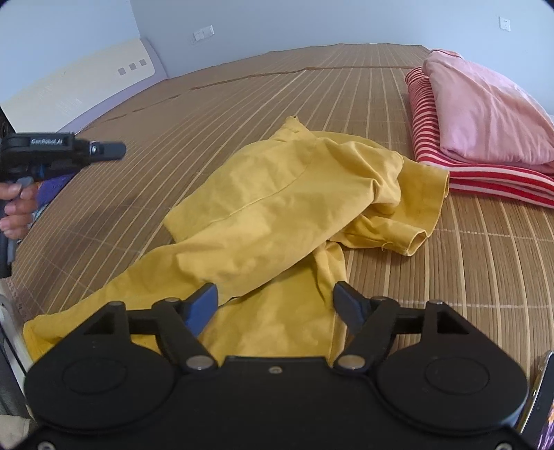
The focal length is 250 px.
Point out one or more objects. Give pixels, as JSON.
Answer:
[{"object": "folded pink garment", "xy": [485, 114]}]

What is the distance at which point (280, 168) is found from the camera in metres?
0.213

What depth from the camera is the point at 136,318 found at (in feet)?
0.258

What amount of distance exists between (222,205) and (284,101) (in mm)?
350

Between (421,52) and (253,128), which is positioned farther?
(421,52)

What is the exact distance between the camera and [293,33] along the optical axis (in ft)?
4.254

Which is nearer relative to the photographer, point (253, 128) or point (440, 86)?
point (440, 86)

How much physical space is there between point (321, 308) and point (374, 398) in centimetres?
10.9

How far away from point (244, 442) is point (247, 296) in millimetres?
135

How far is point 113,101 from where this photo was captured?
4.522ft

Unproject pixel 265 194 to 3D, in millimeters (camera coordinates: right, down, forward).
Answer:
(-7, -27, 200)

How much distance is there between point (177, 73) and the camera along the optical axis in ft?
5.687

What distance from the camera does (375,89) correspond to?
429 mm

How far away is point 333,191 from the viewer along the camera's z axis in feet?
0.574

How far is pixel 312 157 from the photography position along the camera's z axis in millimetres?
211

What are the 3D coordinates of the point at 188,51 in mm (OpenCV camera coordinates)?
(-662, -1372, 1563)

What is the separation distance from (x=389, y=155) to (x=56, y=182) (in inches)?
27.61

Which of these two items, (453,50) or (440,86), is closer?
(440,86)
